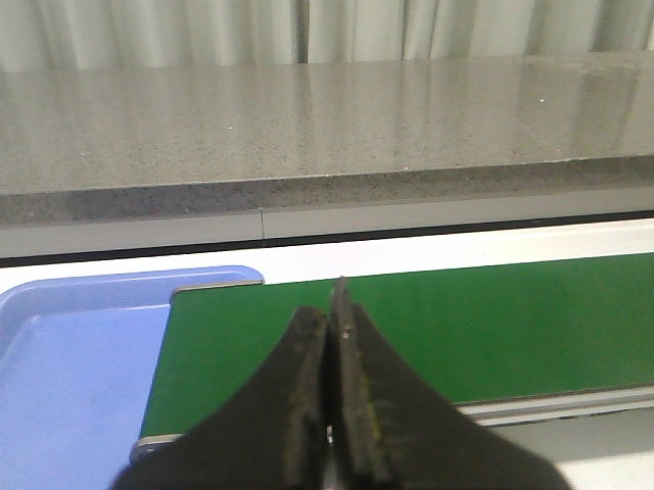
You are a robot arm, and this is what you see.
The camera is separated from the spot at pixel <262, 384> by 8.1 cm.
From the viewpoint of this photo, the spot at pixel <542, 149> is 64.1 cm away.
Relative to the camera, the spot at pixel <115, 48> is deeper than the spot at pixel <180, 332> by 71.9 cm.
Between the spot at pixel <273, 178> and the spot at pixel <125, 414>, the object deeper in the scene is the spot at pixel <273, 178>.
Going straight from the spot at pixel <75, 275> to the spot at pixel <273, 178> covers 25.0 cm.
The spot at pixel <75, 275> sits 57.4 cm from the camera.
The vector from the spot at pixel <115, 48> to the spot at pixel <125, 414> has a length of 93.5 cm.
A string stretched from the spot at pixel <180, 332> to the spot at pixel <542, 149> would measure 49.4 cm.
